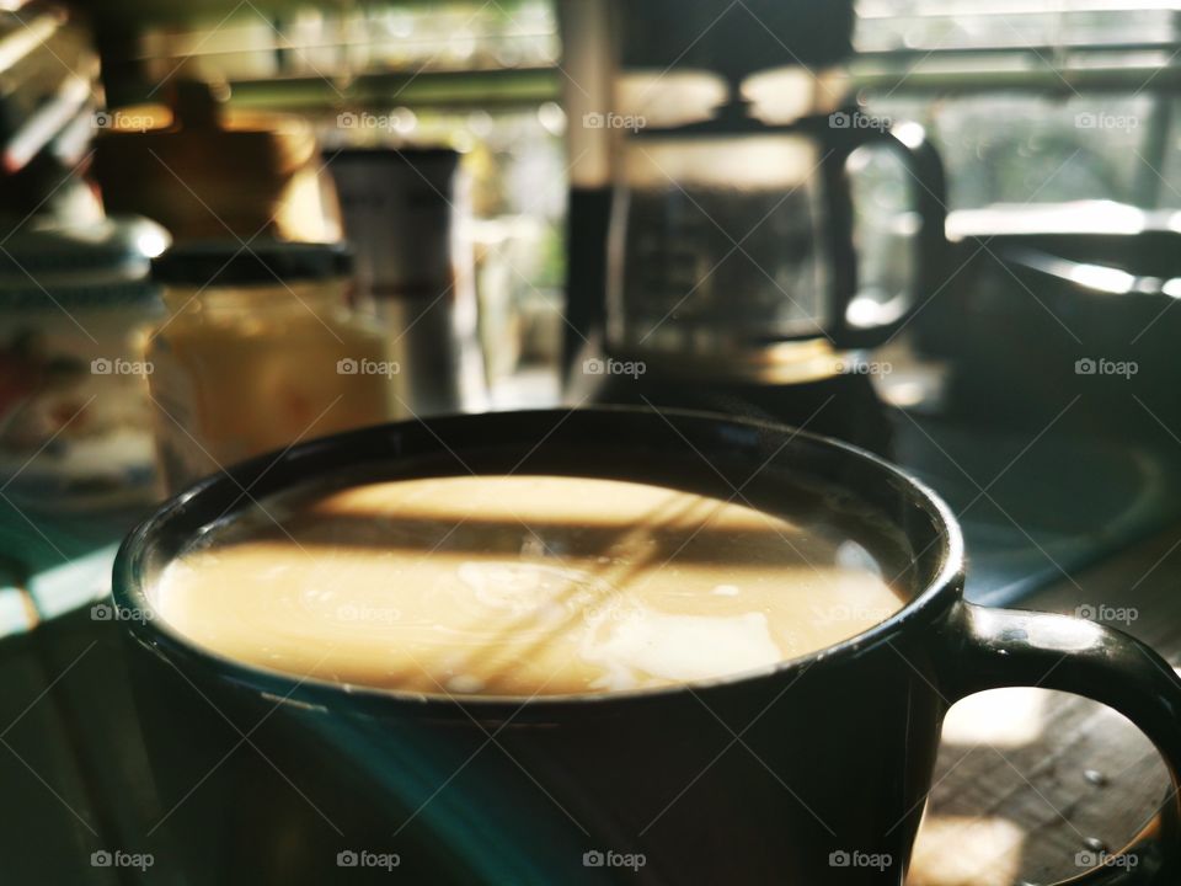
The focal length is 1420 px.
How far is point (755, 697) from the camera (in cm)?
31.1
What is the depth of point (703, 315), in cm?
64.3
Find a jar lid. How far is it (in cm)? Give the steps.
Location: (250, 262)
Opposite edges: (151, 265), (351, 260)
Size in pixels = sqrt((351 - 151)**2 + (265 - 260)**2) = 200 px
Real size ~ 7.7 cm
Depth = focal length * real size / size in pixels = 1420 * 7.7 / 200 = 54.7 cm
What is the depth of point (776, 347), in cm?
62.8
